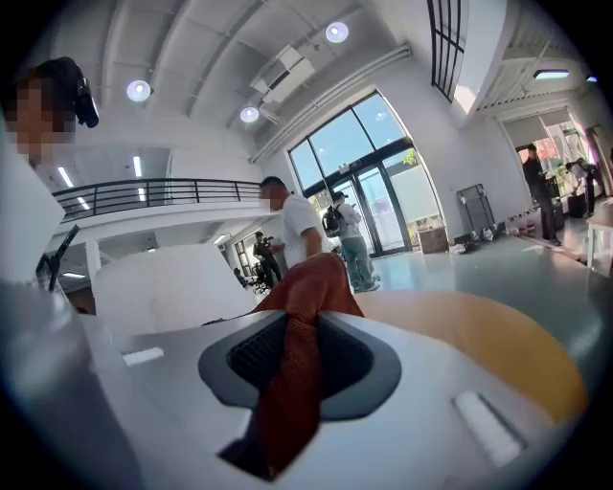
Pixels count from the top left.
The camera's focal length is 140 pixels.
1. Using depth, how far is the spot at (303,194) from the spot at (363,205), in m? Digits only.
1.99
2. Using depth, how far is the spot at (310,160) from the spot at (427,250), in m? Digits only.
4.10
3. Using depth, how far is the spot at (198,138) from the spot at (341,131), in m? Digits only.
4.40
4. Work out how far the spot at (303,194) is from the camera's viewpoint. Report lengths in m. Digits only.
4.63
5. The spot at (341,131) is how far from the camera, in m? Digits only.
3.49
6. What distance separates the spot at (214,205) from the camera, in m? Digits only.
3.34
